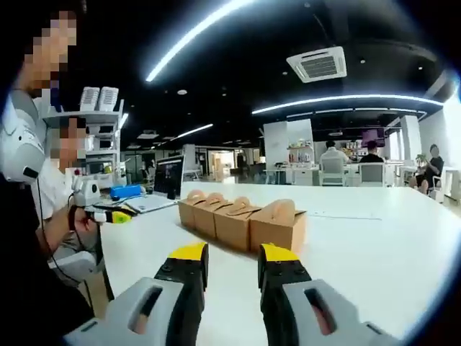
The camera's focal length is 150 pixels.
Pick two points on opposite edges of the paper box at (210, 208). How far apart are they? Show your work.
Physical size ~ 12.4 cm
Edge pixels: (200, 231), (218, 193)
Apparent size = sqrt((218 - 200)**2 + (231 - 193)**2) = 42 px
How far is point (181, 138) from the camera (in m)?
5.351
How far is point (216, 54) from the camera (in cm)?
182.9
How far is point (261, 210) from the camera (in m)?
0.318
